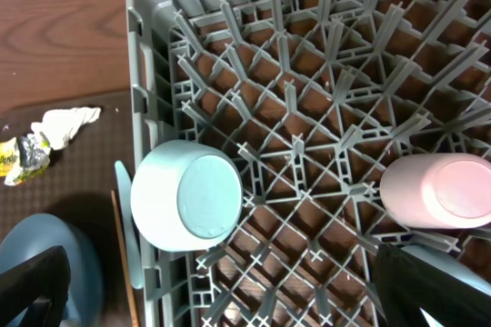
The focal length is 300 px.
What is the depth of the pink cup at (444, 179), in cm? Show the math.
Physical size ≈ 5.8 cm
Edge pixels: (444, 153), (444, 227)
Size in the image = 227 − 153 = 74 px
Distance from the camera = focal length × physical size ÷ size in the image = 300 × 5.8 ÷ 74 = 23.5 cm
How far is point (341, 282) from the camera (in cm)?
32.9
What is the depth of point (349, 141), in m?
0.290
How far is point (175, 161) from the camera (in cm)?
27.1
